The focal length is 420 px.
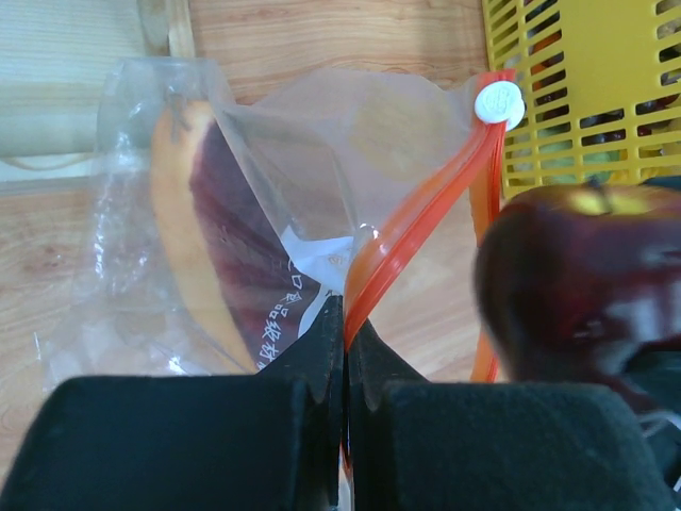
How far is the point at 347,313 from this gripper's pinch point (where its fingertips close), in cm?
2.5

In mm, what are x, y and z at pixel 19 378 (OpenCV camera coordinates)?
(-246, 89, 308)

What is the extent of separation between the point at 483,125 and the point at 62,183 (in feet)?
0.942

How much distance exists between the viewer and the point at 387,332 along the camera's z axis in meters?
0.419

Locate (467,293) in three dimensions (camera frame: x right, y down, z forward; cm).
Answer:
(13.2, 3.7, 45.4)

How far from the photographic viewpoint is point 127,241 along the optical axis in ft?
1.077

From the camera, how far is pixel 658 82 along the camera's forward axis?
28.2 centimetres

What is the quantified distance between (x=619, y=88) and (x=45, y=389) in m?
0.491

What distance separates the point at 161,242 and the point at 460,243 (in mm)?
295

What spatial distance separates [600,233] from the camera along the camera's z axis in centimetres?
11.4

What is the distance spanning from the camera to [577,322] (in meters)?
0.112

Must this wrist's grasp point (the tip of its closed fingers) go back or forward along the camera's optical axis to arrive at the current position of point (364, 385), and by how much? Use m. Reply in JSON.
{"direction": "back", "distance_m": 0.073}

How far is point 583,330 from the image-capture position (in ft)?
0.365

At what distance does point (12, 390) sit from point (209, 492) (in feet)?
1.232

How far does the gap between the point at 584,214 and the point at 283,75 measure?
32.1 centimetres

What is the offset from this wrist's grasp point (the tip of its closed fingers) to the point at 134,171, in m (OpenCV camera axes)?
(-0.166, -0.087, 0.174)

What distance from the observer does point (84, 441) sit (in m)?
0.031

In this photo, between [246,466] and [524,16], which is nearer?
[246,466]

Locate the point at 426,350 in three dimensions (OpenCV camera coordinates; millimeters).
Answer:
(83, 96, 436)

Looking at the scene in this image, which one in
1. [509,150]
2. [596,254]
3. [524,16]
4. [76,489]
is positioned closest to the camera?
[76,489]

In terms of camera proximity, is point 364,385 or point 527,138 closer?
point 364,385

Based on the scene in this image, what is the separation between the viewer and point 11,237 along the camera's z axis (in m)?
0.303

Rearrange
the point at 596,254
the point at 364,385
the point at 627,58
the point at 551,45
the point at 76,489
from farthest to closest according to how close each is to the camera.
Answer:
the point at 551,45 > the point at 627,58 > the point at 596,254 > the point at 364,385 > the point at 76,489

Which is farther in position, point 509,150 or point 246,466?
point 509,150

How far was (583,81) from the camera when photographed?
0.338m

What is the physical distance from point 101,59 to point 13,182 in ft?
0.392

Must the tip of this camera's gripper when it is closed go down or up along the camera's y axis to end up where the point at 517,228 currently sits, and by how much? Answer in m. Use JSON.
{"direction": "up", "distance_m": 0.028}
